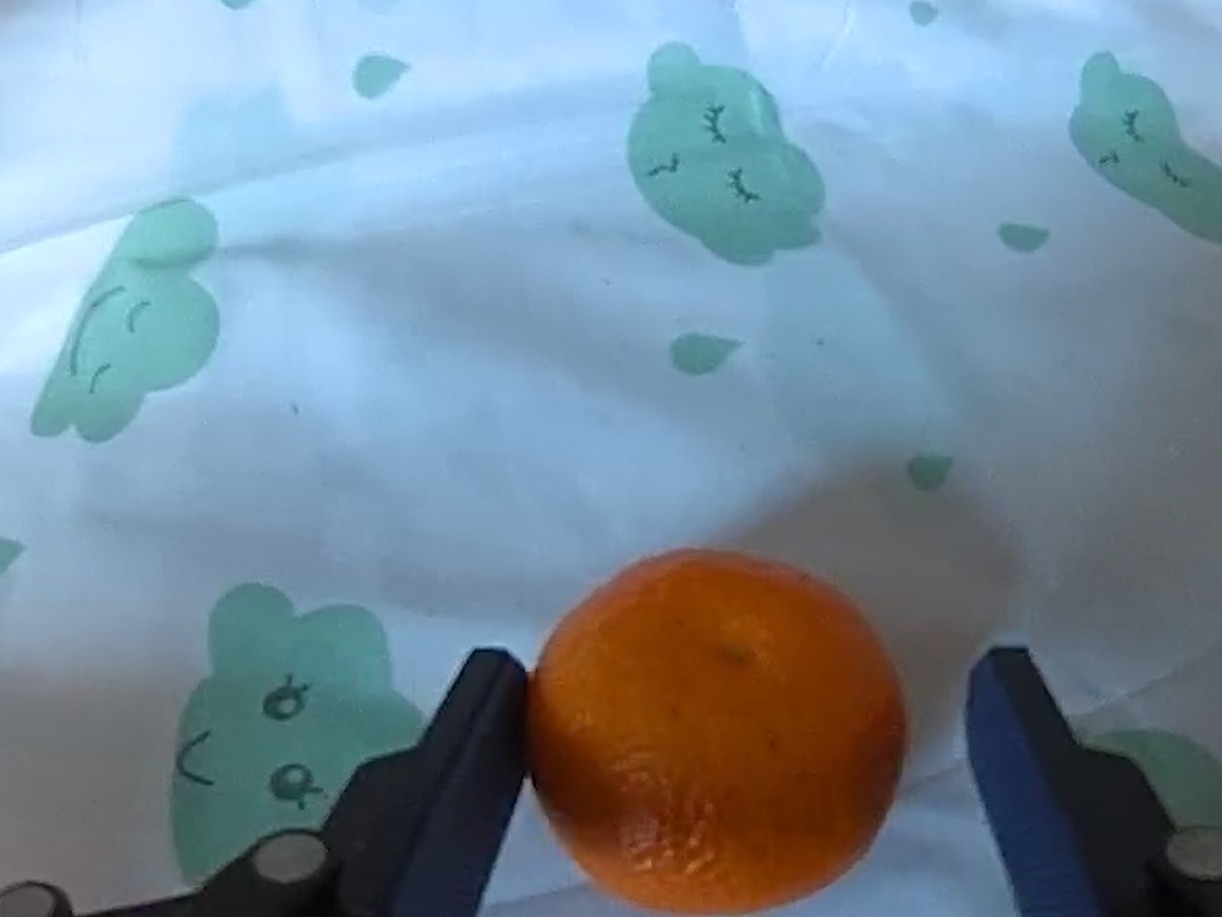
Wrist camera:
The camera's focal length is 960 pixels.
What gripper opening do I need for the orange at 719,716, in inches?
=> 1.7 inches
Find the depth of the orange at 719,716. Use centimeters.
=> 10.1 centimeters
